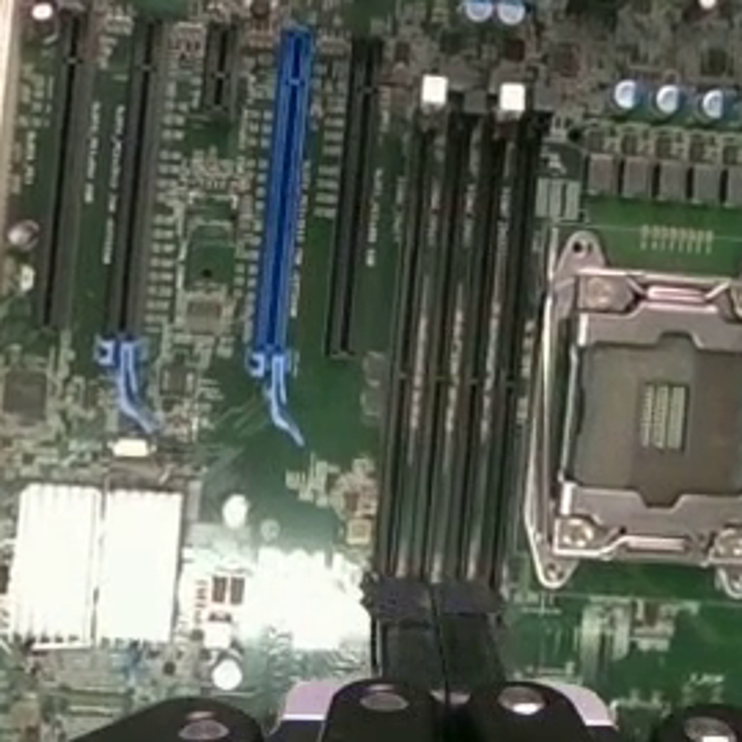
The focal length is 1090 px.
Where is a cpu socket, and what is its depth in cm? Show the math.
Position in the image: (660, 419)
Endpoints: (658, 558), (670, 275)
Size in pixels = sqrt((670 - 658)^2 + (558 - 275)^2) = 283 px
True size: about 8.2 cm
Depth = focal length * true size / size in pixels = 1090 * 8.2 / 283 = 31.6 cm
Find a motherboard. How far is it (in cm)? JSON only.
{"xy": [342, 240], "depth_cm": 30.9}
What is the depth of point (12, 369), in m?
0.301
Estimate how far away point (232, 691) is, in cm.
30.5
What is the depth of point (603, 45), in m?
0.317
